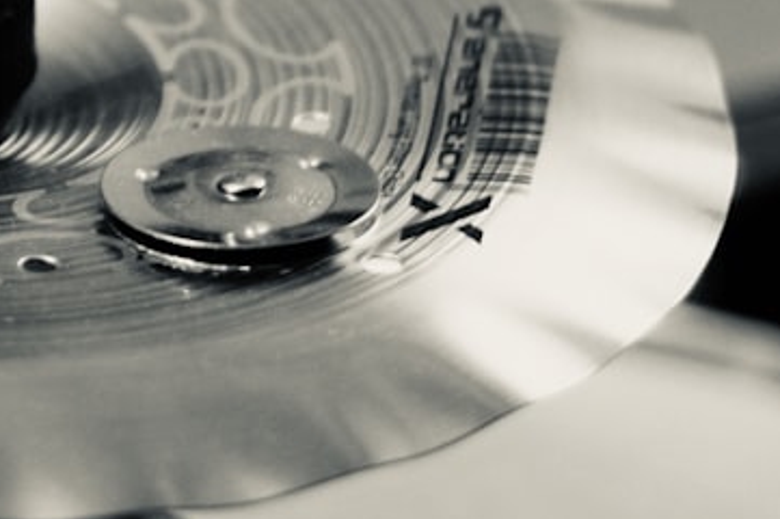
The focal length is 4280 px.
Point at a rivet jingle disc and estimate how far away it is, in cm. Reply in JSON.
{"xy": [238, 195], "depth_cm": 78.5}
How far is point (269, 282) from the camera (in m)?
0.77
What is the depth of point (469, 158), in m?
0.81
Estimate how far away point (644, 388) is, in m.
1.05
